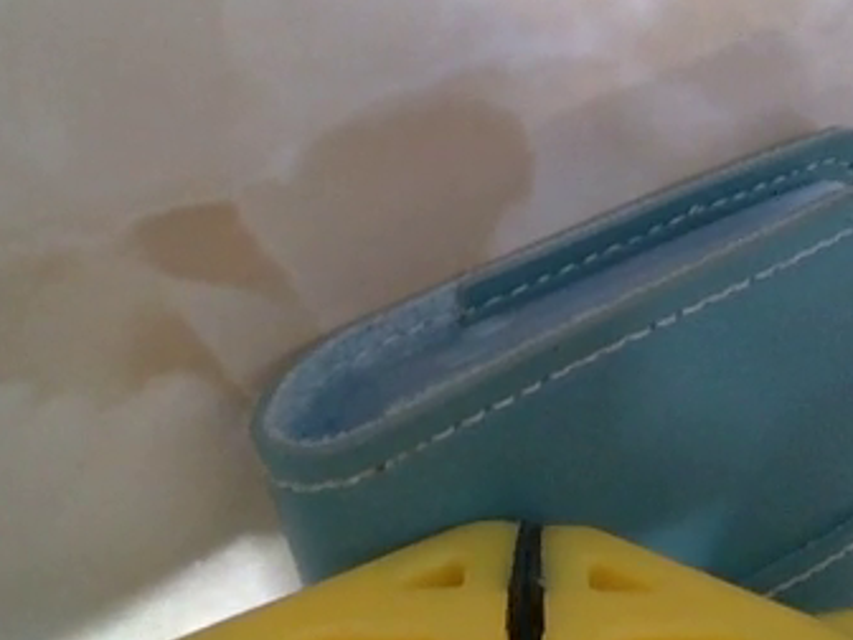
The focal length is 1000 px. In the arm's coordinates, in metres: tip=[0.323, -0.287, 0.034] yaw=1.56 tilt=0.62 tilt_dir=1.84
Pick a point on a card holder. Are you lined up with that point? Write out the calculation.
Card holder: pixel (668, 377)
Where the gripper would land if lowered vertically: (428, 481)
Error right in the image ≈ 0.016 m
Error up in the image ≈ 0.017 m
Image right, in the arm's axes = (cos(yaw), sin(yaw)) = (cos(1.56), sin(1.56)) = (0.011, 1.000)
Image up, in the arm's axes = (-sin(yaw), cos(yaw)) = (-1.000, 0.011)
Move = error right × image right + error up × image up = 0.016 × (0.011, 1.000) + 0.017 × (-1.000, 0.011) = (-0.017, 0.016) m
Target = tip + move = (0.323, -0.287) + (-0.017, 0.016) = (0.306, -0.271) m
Length of the move = √((-0.017)² + 0.016²) = 0.023 m
Lined up (within 0.02 m)? 0.023 ≥ 0.02, so no
